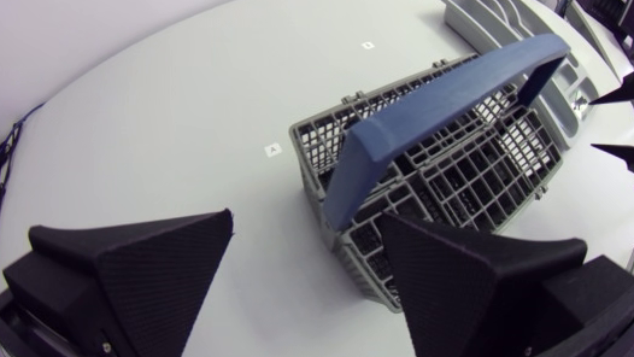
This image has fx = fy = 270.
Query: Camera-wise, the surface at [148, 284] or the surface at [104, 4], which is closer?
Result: surface at [148, 284]
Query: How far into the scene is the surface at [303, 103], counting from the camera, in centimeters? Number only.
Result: 35.2
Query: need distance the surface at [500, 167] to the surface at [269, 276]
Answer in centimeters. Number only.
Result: 24.0
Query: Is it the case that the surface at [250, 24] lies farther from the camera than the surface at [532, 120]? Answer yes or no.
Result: Yes.
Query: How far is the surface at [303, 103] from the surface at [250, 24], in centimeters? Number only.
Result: 21.4
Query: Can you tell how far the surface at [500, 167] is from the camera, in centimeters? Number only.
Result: 18.3
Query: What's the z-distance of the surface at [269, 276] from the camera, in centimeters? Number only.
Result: 27.0
